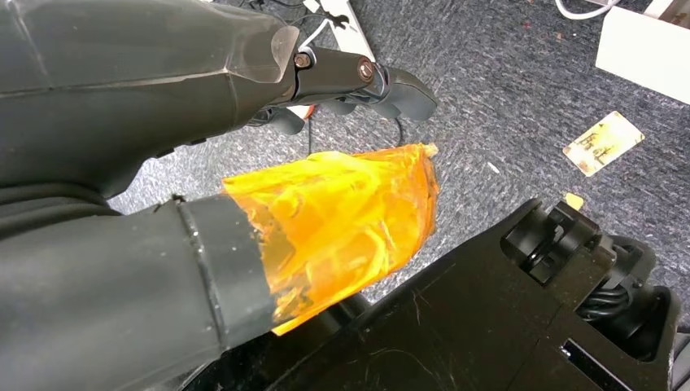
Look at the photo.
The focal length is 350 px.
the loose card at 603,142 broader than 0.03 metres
Yes.
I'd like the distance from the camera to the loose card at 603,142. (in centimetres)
46.9 centimetres.
